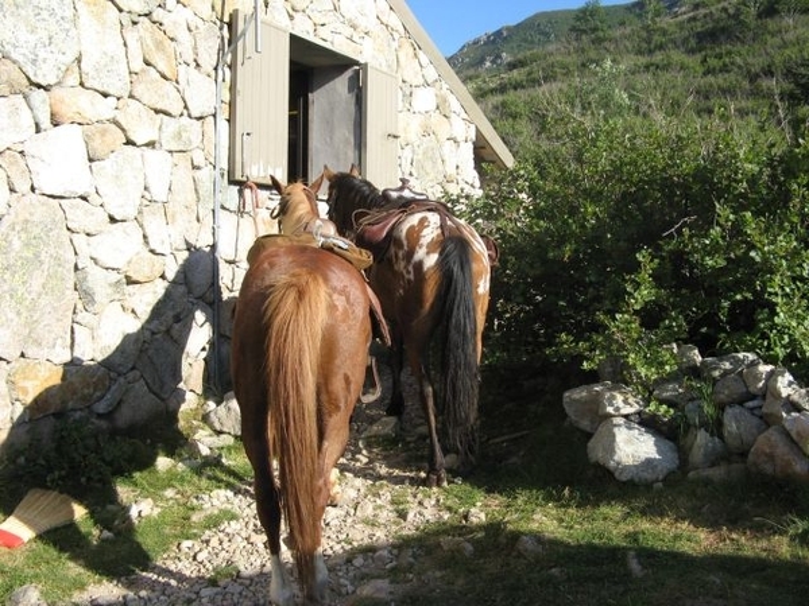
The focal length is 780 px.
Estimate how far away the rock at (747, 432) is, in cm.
464.1
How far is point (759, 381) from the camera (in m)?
4.719
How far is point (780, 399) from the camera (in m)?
4.492
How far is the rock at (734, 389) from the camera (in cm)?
480.5
